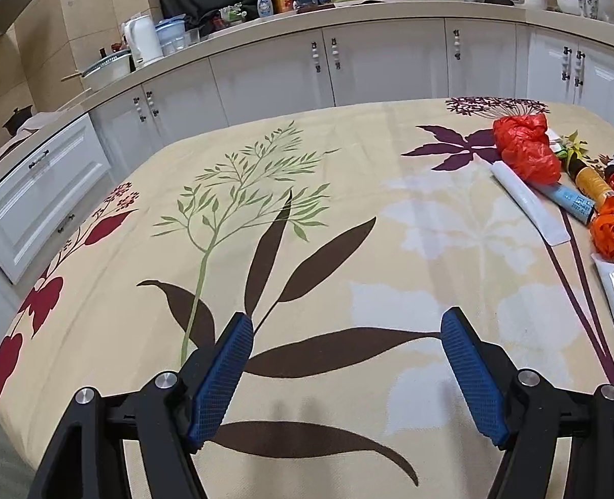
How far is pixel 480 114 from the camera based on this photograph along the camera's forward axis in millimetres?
340

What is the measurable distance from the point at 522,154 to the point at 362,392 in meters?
0.222

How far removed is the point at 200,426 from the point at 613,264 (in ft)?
0.738

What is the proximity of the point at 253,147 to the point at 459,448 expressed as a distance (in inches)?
15.51

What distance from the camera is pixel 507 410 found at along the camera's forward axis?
0.192ft

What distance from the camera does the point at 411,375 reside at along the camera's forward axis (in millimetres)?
137

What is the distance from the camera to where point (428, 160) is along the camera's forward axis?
0.913 feet

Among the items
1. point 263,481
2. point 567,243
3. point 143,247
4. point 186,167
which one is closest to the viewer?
point 263,481

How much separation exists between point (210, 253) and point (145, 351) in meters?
0.095

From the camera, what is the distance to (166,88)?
1075 millimetres

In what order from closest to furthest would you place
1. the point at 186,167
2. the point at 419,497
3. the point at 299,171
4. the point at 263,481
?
the point at 419,497 < the point at 263,481 < the point at 299,171 < the point at 186,167

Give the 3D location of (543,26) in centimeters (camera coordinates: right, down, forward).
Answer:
(78.0, -76.9, 61.5)

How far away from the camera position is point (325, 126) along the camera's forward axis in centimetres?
39.9

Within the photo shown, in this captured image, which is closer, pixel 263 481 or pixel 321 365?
pixel 263 481

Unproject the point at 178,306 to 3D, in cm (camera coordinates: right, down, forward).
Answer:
(-9.3, 4.1, 20.8)

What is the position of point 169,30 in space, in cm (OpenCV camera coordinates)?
(-74.8, -109.0, 118.8)

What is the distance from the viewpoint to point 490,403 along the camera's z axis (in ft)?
0.211

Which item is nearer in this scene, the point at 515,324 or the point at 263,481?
the point at 263,481

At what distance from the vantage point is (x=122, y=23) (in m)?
1.255

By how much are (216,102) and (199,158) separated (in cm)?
85.3

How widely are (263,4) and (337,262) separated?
169.1 cm

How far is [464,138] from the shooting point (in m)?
0.299

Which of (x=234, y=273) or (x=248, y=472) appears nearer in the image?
(x=248, y=472)
